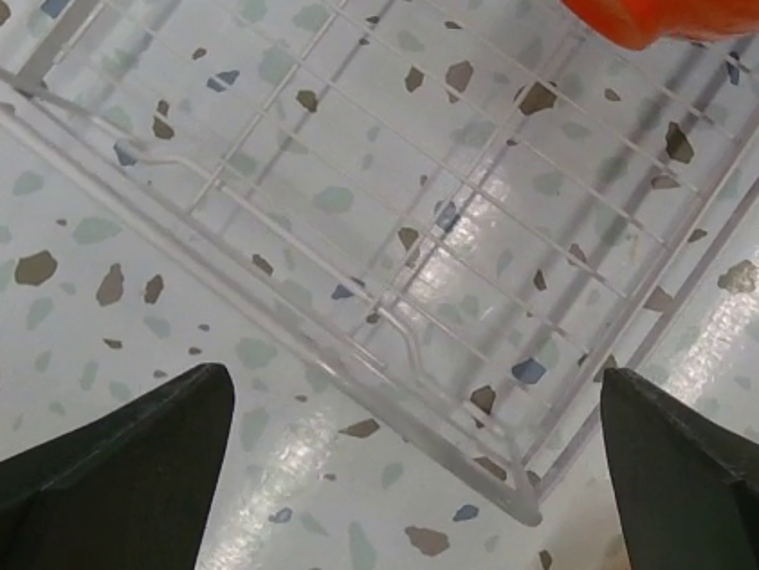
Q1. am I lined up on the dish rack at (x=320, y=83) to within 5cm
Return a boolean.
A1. False

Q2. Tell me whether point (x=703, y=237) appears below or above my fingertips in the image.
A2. Above

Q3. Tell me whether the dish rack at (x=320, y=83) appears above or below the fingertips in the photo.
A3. Above

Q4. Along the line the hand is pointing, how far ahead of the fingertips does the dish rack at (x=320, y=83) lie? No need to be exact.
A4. 8in

